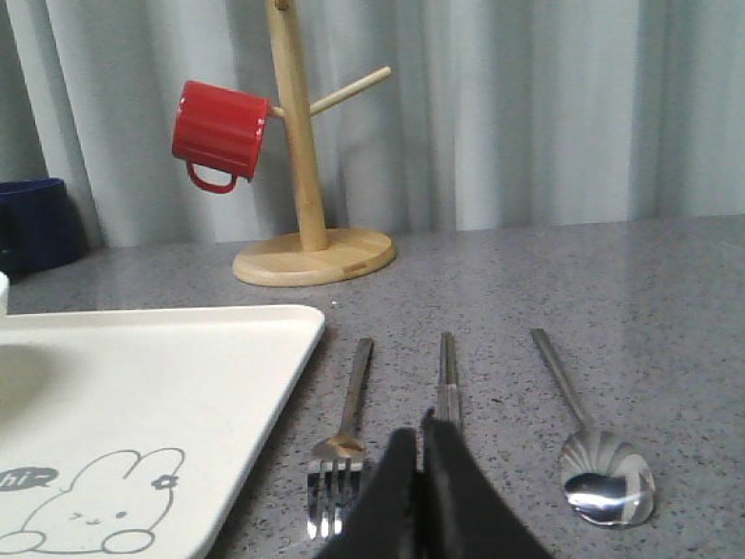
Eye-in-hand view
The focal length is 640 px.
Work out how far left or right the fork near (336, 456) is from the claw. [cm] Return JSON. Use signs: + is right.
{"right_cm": -3.7}

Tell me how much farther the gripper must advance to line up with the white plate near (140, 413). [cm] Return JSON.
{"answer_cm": 20.7}

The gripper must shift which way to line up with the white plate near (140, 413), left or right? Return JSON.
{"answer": "left"}

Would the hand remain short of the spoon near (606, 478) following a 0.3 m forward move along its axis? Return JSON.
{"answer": false}

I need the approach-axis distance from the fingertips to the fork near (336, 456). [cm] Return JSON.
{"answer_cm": 13.6}

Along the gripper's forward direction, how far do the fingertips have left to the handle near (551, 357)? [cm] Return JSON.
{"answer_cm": 24.6}

